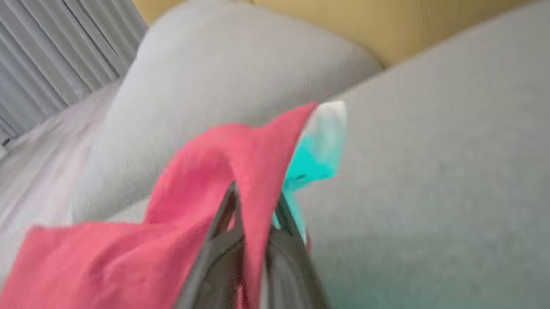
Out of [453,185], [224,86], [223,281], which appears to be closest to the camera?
[223,281]

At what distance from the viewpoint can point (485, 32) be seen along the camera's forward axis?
0.338 m

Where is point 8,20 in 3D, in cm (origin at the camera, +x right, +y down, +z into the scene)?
(-249.0, -126.6, 286.5)

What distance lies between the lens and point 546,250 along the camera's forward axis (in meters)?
0.140

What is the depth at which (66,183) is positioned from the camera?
158.2 cm

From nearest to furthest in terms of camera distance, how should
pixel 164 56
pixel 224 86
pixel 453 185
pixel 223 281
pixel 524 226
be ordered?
pixel 223 281
pixel 524 226
pixel 453 185
pixel 224 86
pixel 164 56

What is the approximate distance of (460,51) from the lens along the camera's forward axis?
1.034ft

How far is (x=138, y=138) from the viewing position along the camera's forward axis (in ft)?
1.740

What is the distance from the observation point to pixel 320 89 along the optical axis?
1.598ft

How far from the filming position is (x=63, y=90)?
3.265 metres

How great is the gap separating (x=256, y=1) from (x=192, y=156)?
1.346 m

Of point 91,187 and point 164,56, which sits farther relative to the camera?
point 164,56

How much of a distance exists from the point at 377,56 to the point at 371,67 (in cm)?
3.9

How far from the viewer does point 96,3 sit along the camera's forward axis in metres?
3.024

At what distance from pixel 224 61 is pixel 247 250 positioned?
60.0cm

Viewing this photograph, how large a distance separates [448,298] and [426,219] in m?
0.044

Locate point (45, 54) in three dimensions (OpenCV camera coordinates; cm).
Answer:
(-226.9, -99.8, 307.4)

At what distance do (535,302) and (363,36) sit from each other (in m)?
0.498

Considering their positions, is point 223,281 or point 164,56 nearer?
point 223,281

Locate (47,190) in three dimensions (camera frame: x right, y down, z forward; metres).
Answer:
(-1.187, 0.189, 1.611)

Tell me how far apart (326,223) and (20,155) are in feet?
10.455

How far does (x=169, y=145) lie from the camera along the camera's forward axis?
19.33 inches

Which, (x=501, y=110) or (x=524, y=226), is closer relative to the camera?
(x=524, y=226)
